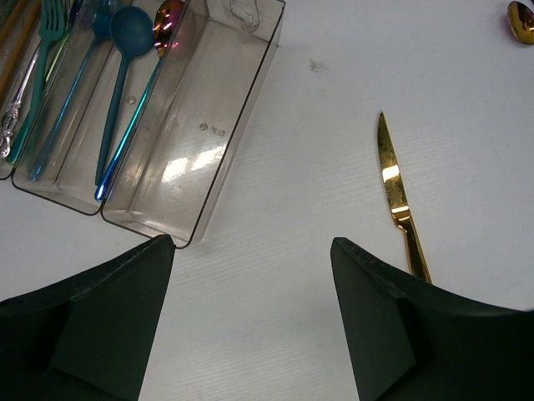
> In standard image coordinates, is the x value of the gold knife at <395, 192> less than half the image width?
no
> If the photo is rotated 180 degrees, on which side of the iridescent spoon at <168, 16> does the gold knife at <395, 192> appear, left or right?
left
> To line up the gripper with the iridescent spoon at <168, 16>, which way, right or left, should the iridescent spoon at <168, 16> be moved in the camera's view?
right
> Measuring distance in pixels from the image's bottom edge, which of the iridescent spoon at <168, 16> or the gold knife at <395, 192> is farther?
the iridescent spoon
